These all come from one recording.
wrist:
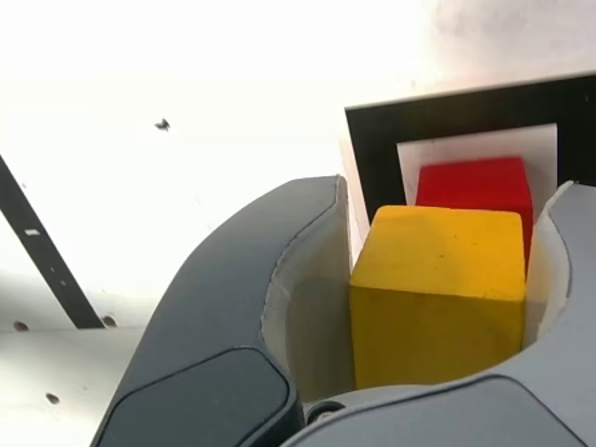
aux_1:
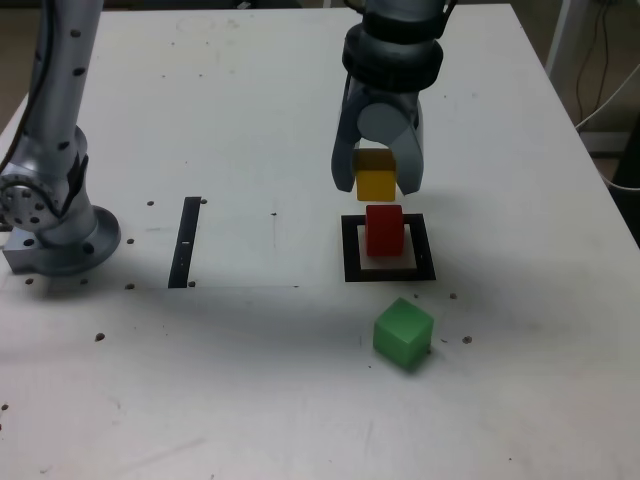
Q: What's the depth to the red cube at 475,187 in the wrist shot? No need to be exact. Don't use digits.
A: Seven inches.
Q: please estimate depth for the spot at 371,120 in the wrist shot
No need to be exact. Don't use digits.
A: Eight inches.
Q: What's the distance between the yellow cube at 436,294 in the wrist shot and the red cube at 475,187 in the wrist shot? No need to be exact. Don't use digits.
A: Three inches.
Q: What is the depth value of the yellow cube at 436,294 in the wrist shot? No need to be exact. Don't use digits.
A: Four inches.
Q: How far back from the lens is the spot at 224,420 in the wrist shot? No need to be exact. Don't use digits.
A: Three inches.
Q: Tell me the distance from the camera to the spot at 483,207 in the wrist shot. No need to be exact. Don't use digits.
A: Seven inches.
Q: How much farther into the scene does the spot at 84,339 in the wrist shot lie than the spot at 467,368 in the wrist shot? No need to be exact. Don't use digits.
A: Eight inches.
